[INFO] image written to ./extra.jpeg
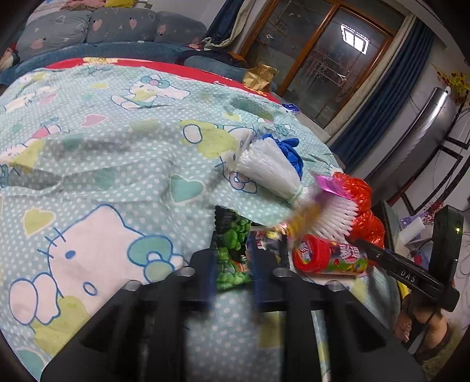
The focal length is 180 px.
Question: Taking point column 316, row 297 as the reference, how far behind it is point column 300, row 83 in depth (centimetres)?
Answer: Something like 193.1 cm.

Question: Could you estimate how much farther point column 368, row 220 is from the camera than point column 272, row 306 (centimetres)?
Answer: Point column 368, row 220 is 11.3 cm farther back.

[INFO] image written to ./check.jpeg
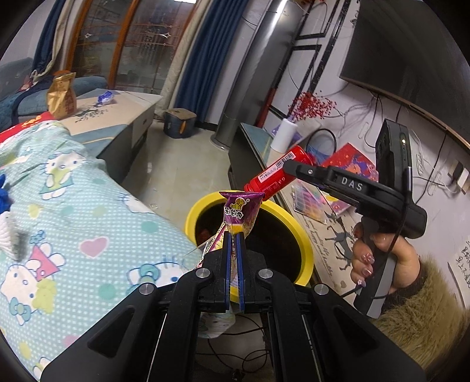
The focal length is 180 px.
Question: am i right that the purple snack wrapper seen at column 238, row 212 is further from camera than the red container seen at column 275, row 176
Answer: no

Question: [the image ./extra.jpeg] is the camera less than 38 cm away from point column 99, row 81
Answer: yes

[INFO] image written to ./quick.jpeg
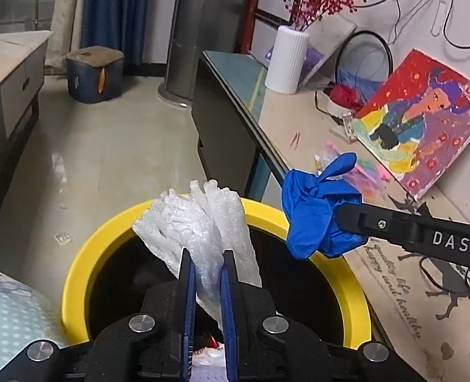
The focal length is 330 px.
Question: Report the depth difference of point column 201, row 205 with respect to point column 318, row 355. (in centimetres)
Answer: The gap is 6.0 cm.

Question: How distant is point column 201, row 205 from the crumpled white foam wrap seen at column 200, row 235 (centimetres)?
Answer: 1.3 cm or so.

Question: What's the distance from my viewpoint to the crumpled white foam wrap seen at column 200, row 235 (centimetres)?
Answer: 11.9 cm.

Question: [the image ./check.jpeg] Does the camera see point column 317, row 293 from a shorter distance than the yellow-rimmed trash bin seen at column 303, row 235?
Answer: yes

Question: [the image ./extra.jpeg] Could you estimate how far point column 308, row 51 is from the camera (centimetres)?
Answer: I'd say 163.6 cm.

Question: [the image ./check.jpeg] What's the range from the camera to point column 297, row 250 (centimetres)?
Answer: 38.3 cm, roughly.

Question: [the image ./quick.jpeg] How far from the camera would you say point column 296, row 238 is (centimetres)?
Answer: It's 20.7 cm away.

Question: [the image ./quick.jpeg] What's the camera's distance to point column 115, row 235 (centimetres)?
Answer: About 29.4 cm.

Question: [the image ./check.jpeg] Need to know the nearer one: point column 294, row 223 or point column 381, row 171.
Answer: Point column 381, row 171 is in front.

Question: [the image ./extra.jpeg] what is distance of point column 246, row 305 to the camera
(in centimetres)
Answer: It's roughly 10.1 cm from the lens.

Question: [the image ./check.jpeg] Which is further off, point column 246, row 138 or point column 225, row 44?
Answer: Probably point column 225, row 44.

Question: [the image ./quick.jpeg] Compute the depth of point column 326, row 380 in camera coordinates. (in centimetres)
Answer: Roughly 5.8 cm.

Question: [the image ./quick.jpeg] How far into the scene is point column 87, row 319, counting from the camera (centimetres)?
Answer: 22.4 cm.

